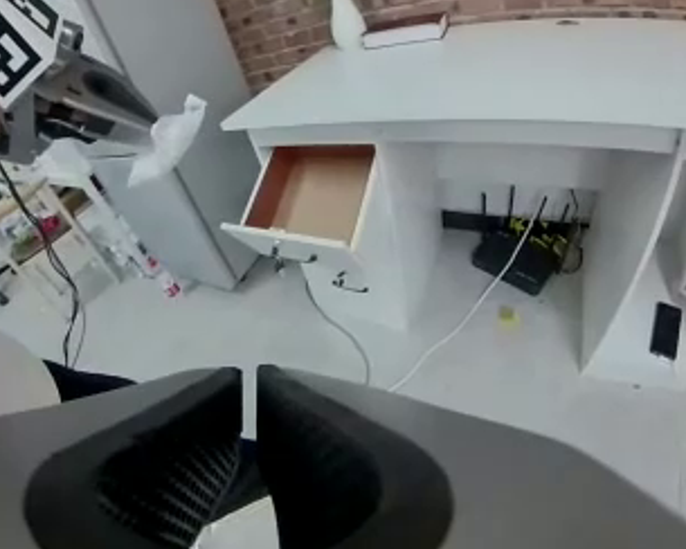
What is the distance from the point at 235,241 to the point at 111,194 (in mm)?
620

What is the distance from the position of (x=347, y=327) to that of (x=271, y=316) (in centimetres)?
30.6

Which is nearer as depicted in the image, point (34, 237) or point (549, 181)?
point (549, 181)

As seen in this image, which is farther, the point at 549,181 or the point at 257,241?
the point at 549,181

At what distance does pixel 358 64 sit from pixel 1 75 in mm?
858

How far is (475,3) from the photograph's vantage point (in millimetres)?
836

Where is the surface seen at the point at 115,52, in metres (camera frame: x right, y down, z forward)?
(-0.631, -0.628, 0.689)

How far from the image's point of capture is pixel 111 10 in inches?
24.62

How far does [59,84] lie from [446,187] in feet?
4.226

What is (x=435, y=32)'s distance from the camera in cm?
79.9

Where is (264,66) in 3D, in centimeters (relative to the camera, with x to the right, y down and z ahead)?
(-29.1, -85.5, 121.0)

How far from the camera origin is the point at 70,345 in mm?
1365

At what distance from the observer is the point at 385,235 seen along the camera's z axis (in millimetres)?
860

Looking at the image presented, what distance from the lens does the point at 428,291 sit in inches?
50.85

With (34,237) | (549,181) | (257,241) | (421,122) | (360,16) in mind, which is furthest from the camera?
(34,237)

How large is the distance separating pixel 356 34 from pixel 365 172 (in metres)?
0.496

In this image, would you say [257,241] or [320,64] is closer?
[257,241]

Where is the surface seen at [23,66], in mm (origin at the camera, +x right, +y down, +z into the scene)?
(-222, -141, 141)

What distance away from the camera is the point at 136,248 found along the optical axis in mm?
1494

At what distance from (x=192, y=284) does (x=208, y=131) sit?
2.483 ft

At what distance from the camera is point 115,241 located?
1.453m

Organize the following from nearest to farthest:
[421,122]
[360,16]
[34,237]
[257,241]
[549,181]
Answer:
[421,122] → [257,241] → [360,16] → [549,181] → [34,237]

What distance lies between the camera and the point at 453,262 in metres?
1.353
